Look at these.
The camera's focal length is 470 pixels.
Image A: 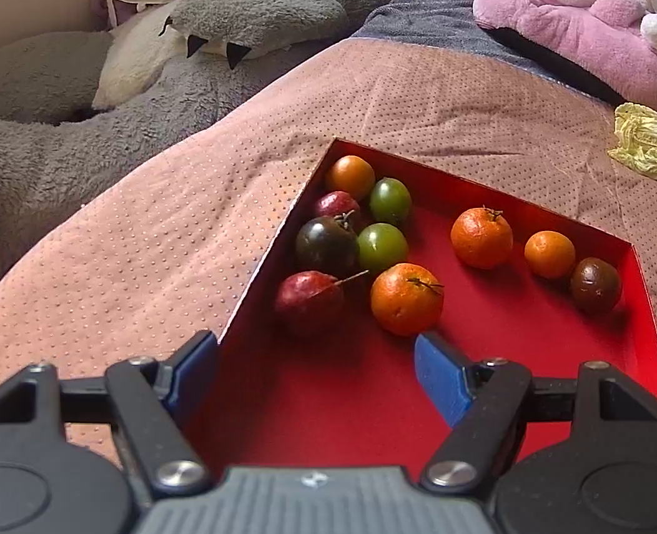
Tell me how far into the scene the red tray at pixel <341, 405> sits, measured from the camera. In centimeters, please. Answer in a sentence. The camera's distance to the red tray at pixel <341, 405> comes out to 21.4 cm.
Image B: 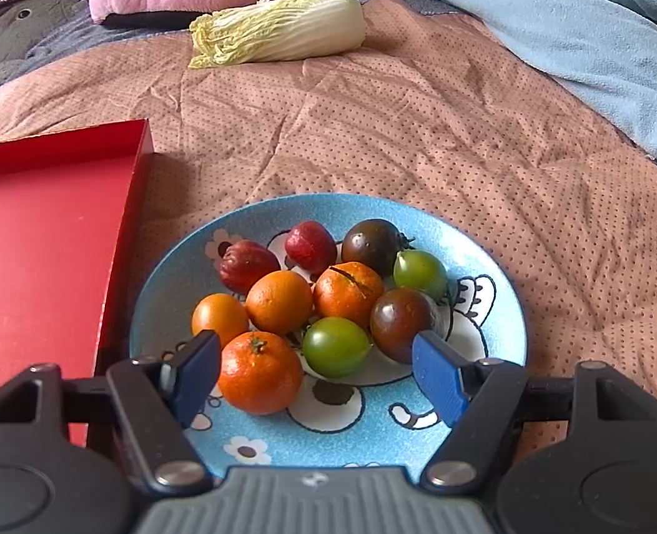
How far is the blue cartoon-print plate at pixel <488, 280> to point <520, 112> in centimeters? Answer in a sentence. The real-world distance between the blue cartoon-print plate at pixel <488, 280> and point <520, 112> is approximately 25.1 cm.
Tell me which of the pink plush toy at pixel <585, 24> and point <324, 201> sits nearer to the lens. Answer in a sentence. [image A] Depth-wise, of the pink plush toy at pixel <585, 24> and point <324, 201>, the nearer is point <324, 201>.
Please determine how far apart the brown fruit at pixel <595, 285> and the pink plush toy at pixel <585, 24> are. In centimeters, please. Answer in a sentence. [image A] Taking depth into account, the brown fruit at pixel <595, 285> and the pink plush toy at pixel <585, 24> are 42.3 cm apart.
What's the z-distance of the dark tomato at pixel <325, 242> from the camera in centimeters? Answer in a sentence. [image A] The dark tomato at pixel <325, 242> sits 23.5 cm from the camera.
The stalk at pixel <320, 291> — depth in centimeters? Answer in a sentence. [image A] The camera is separated from the stalk at pixel <320, 291> by 21.5 cm.
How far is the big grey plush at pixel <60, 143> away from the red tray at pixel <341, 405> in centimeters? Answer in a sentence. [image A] The red tray at pixel <341, 405> lies at a distance from the big grey plush at pixel <60, 143> of about 63.6 cm.
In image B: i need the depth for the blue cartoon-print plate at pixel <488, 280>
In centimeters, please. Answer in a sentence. Measured from the camera, the blue cartoon-print plate at pixel <488, 280> is 25.0 cm away.
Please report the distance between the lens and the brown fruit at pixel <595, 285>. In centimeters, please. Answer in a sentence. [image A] From where the picture was taken, the brown fruit at pixel <595, 285> is about 26.0 cm away.
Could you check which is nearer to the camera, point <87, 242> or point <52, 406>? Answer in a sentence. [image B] Checking point <87, 242> against point <52, 406>, the one with less depth is point <52, 406>.
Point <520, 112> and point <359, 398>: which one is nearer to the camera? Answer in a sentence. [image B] Looking at point <520, 112> and point <359, 398>, what sits nearer the lens is point <359, 398>.
